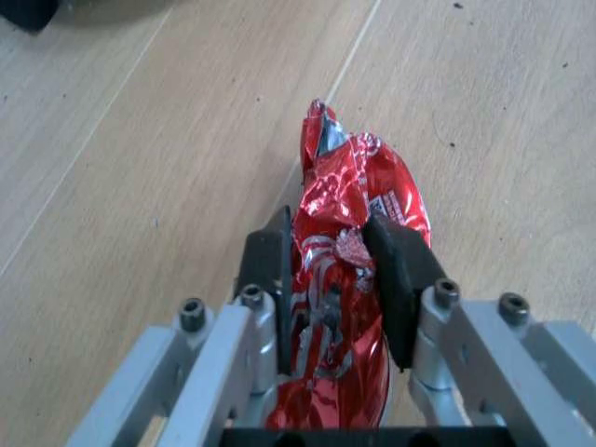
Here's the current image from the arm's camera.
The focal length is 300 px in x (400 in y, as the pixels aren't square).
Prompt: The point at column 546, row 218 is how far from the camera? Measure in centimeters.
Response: approximately 12.9 cm

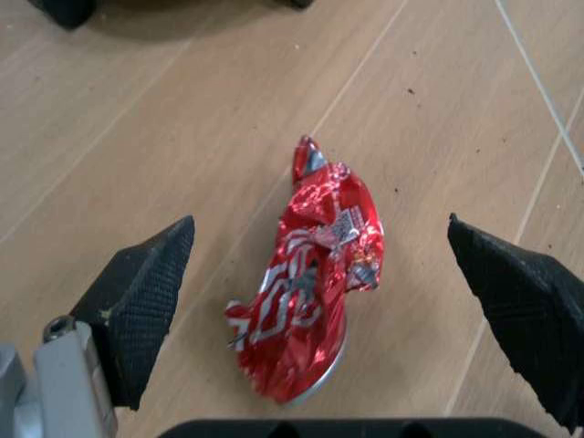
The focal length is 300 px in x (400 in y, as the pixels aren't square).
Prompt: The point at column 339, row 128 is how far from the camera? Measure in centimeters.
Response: approximately 21.1 cm

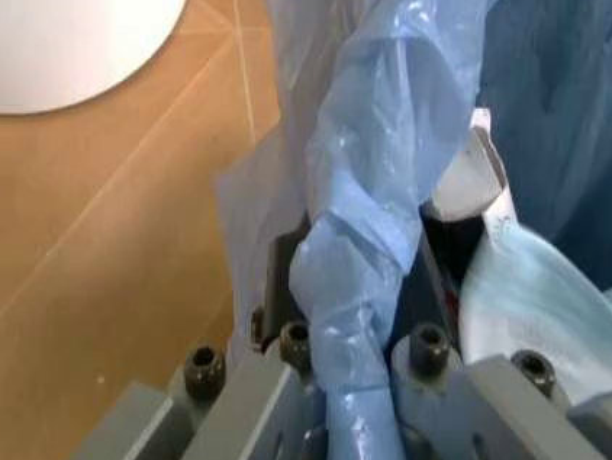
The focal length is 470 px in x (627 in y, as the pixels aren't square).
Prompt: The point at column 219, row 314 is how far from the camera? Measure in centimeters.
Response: approximately 41.2 cm

